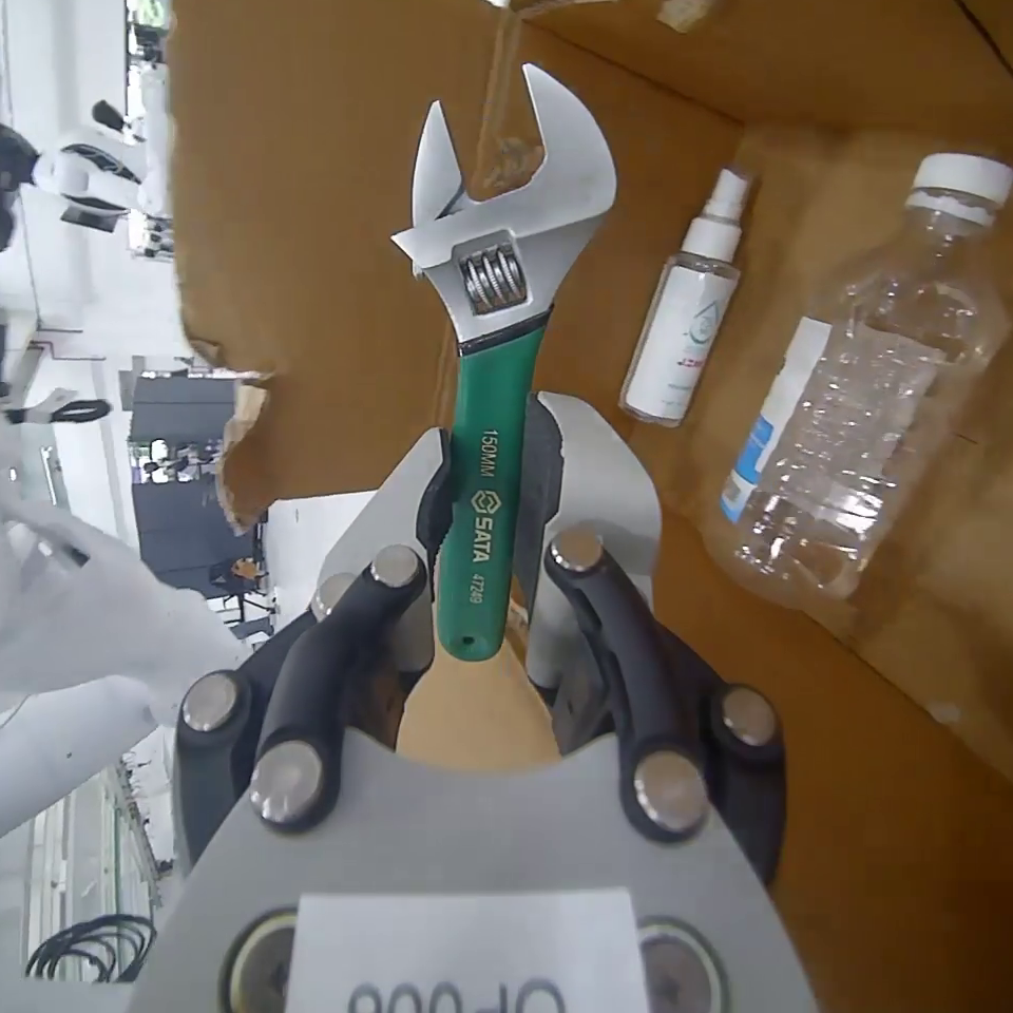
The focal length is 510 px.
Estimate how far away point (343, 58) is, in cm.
17.1
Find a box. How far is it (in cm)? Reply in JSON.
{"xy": [945, 723], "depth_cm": 19.7}
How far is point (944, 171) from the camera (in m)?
0.155
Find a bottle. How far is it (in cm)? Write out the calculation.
Pixel: (863, 398)
Opposite edges: (758, 589), (996, 160)
Size in the image = sqrt((996 - 758)^2 + (589 - 160)^2) = 491 px
True size: about 18.1 cm
Distance from the camera = focal length * true size / size in the image = 510 * 18.1 / 491 = 18.8 cm
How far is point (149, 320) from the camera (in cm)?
507.5
